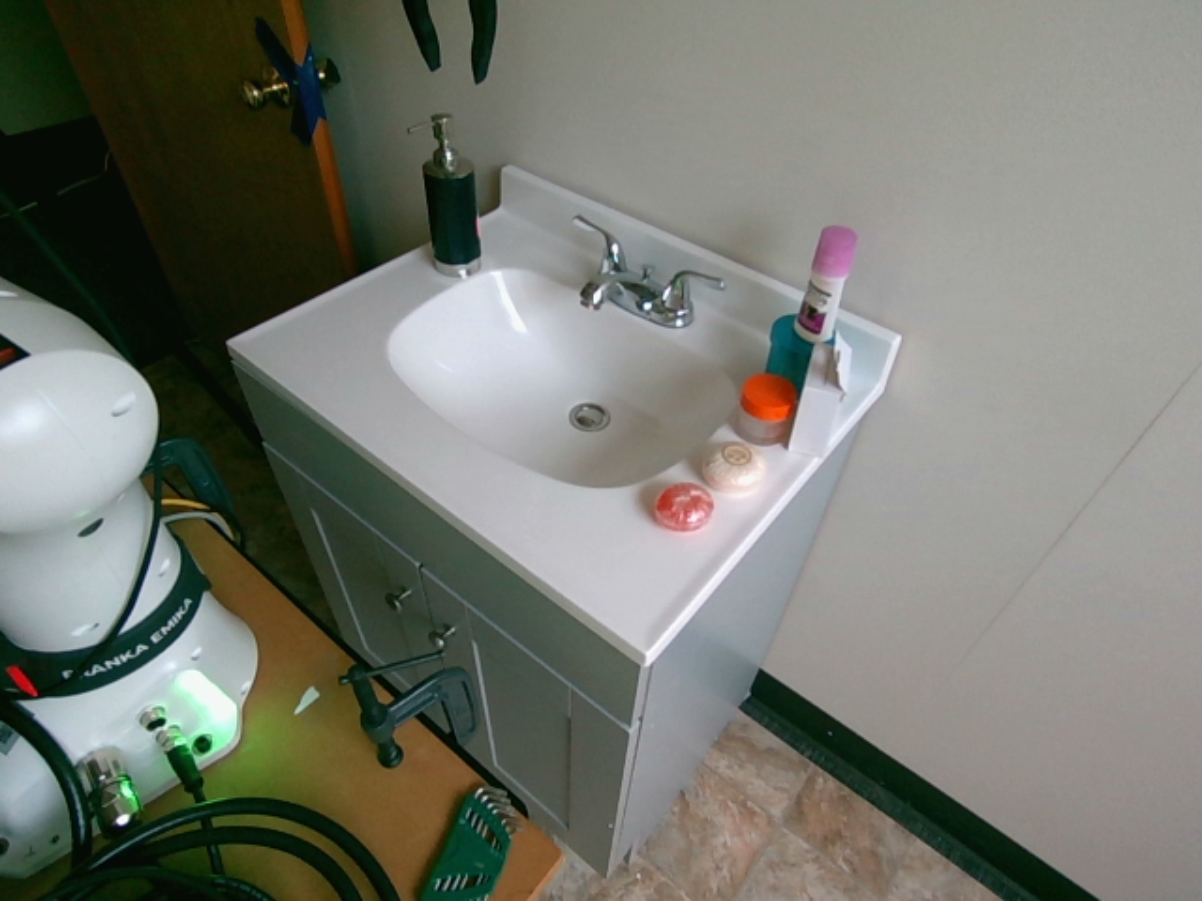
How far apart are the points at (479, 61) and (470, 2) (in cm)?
5.9
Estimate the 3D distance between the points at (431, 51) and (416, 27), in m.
0.032
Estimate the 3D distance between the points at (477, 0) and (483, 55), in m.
0.058
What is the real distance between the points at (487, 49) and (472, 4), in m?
0.052
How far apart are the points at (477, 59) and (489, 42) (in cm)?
2.2
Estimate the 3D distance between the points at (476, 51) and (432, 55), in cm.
7.7
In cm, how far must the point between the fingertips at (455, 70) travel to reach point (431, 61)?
3.3
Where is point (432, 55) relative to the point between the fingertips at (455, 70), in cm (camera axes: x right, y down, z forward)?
-2.7, -1.9, 0.3
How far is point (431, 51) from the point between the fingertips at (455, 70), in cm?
3.5
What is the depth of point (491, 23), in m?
0.822
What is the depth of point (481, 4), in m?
0.793
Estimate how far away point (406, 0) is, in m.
0.830
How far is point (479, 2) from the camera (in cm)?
79.2
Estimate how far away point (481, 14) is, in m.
0.800
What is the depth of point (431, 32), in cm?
86.2
